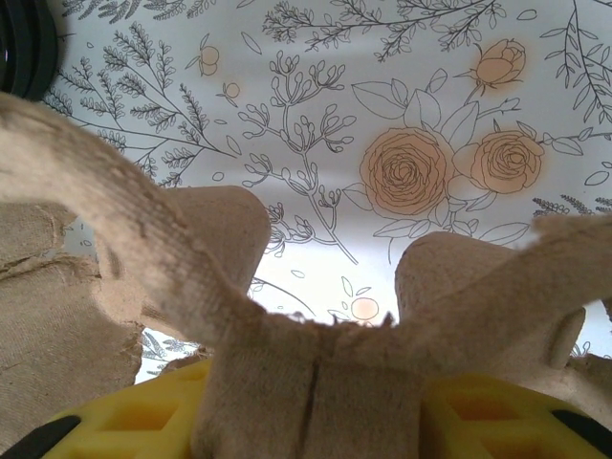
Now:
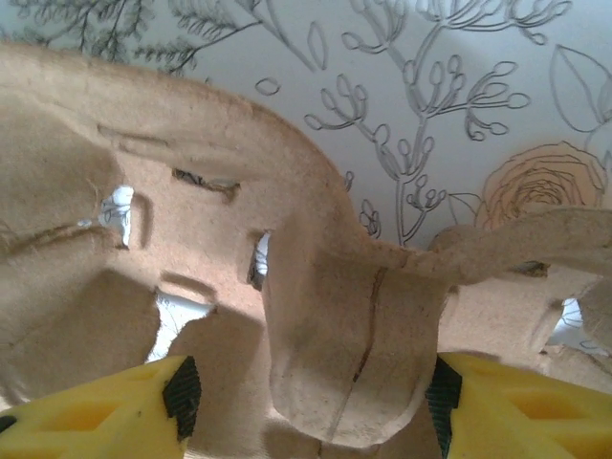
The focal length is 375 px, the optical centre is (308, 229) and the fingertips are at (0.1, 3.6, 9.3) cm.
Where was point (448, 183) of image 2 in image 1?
[337, 183]
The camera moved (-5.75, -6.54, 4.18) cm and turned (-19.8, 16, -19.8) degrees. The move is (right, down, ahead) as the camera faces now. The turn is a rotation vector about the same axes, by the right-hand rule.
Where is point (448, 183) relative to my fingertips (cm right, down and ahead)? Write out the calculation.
Match in image 1: (337, 183)
Lens distortion: small
Without the rotation = (337, 183) rotated by (19.8, -16, 19.8) degrees = (270, 36)
Shift in x = 270 - 448 = -178 px
Pixels from centre = 270 - 308 = -38 px
Depth = (focal length * move right - pixels from centre * move ahead) / shift = (375 * (-5.75) - (-38) * 4.18) / (-178) = (-2156.25 - (-158.84)) / (-178) = -1997.41 / (-178) = 11.2 cm
Right of the camera = (x - centre x) * depth / focal length = (448 - 308) * 11.2 / 375 = 4.2 cm
Down from the camera = (y - centre y) * depth / focal length = (183 - 229) * 11.2 / 375 = -1.4 cm
From the fingertips = (right, down, depth) - fingertips = (4.2, -1.4, 11.2) - (0.1, 3.6, 9.3) = (4.1, -5.0, 1.9) cm
Would the fingertips close on that exact spot? no
